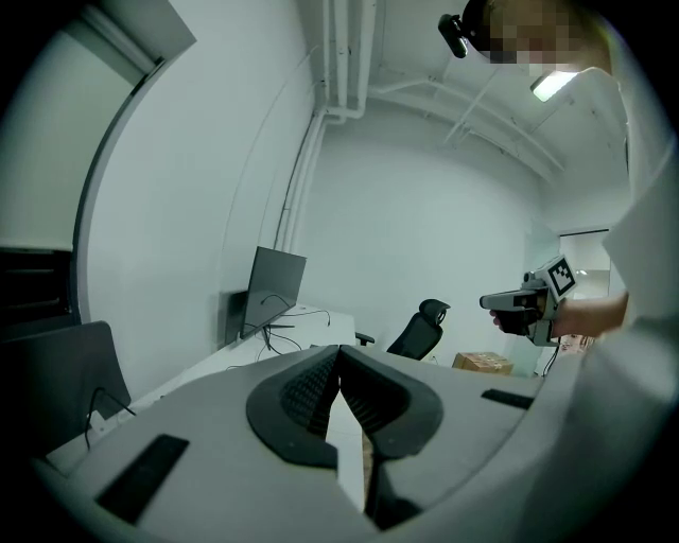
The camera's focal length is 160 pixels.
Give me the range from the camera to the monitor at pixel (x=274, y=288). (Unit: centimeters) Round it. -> I'd say 74 centimeters.
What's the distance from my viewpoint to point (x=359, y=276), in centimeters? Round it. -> It's about 159 centimeters away.
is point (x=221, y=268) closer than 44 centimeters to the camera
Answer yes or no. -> No
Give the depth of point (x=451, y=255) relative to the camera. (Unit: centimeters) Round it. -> Estimated at 161 centimeters.
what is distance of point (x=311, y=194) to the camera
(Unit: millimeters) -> Maybe 1551 millimeters.
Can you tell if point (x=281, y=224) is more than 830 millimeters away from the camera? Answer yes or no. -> Yes
